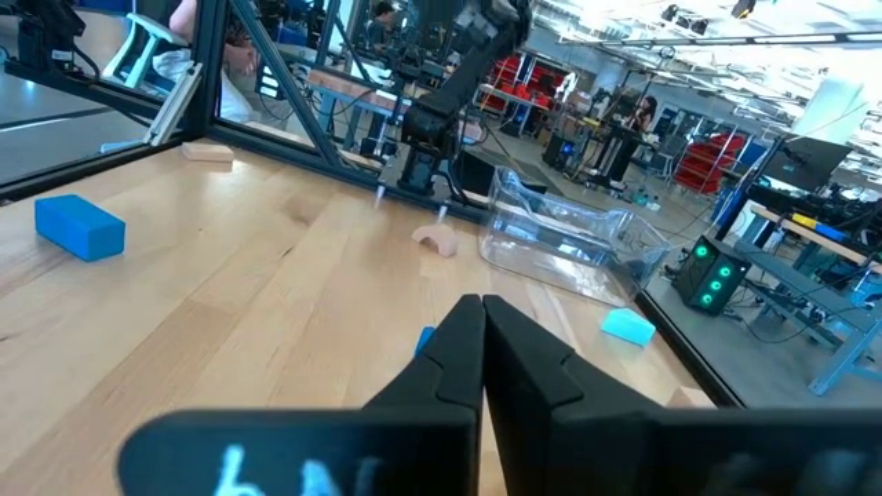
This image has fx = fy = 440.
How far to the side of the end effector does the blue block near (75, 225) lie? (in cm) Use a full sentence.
Relative to the jaws, the side-to-side position of the blue block near (75, 225) is 30.3 centimetres to the left.

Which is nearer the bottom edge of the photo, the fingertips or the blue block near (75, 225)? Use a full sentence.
The fingertips are closer to the bottom edge than the blue block near (75, 225).

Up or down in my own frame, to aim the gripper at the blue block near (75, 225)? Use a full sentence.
In the gripper's own frame, pointing straight at the blue block near (75, 225) requires the gripper to move down.

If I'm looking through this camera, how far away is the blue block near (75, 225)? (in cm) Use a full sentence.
The depth of the blue block near (75, 225) is 34.8 centimetres.

